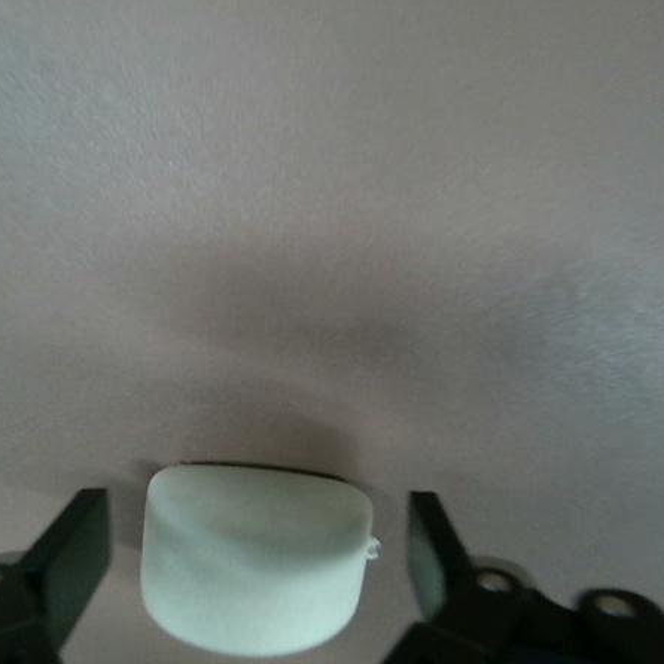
Operator: How far are the fingers' ends from the small off-white bun at column 256, row 557, in millimetres?
Robot: 26 mm
